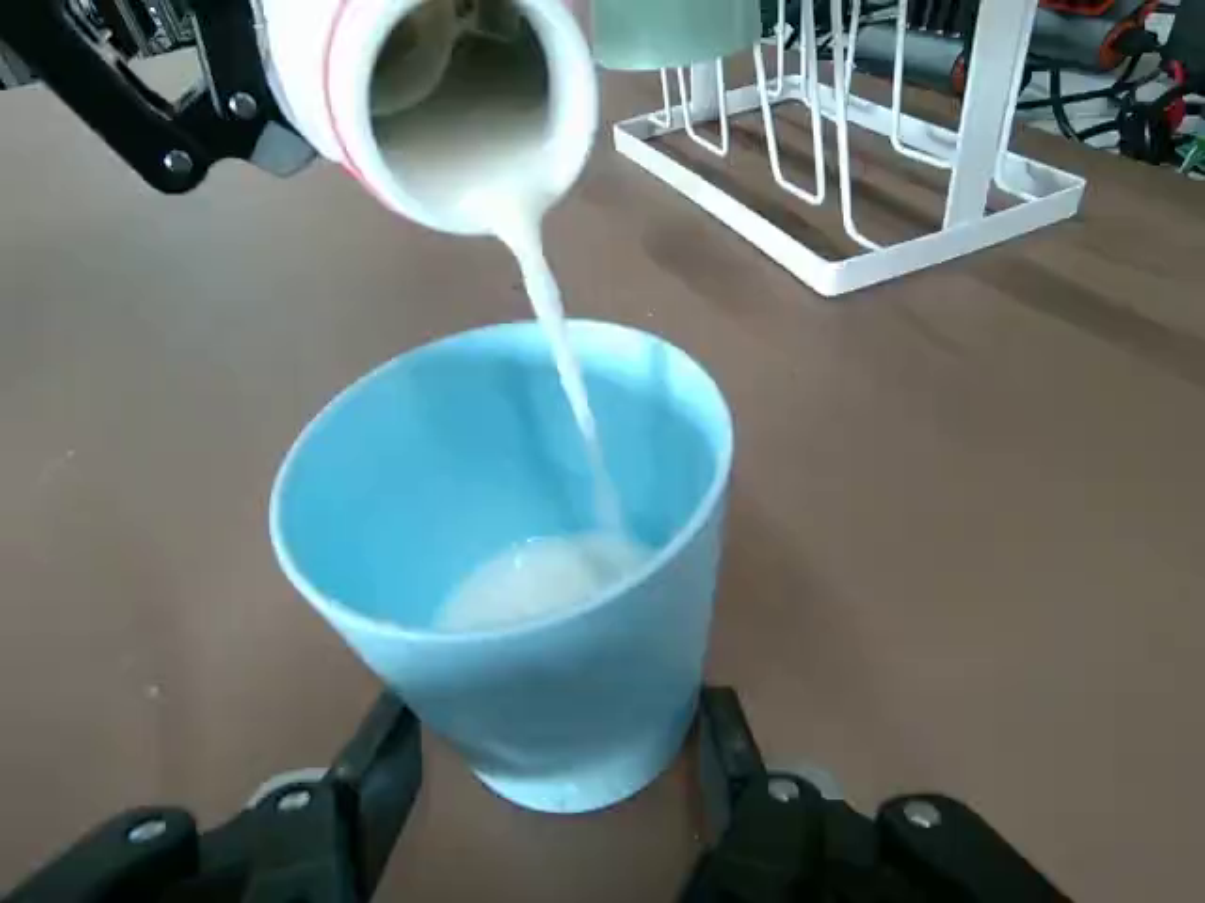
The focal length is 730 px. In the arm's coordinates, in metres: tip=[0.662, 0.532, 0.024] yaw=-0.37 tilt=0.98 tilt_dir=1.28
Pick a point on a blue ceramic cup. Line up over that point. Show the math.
Blue ceramic cup: at (509, 584)
Spot straight below the gripper: (578, 751)
Error right in the image: about -0.013 m
Error up in the image: about 0.027 m
Image right, in the arm's axes = (cos(yaw), sin(yaw)) = (cos(-0.37), sin(-0.37)) = (0.932, -0.362)
Image up, in the arm's axes = (-sin(yaw), cos(yaw)) = (0.362, 0.932)
Move = error right * image right + error up * image up = -0.013 * (0.932, -0.362) + 0.027 * (0.362, 0.932) = (-0.002, 0.030) m
Goal = tip + move = (0.662, 0.532) + (-0.002, 0.030) = (0.660, 0.562) m
Distance to move = sqrt((-0.002)^2 + 0.030^2) = 0.030 m
Lined up already (within 0.02 m)? 0.030 >= 0.02, so no
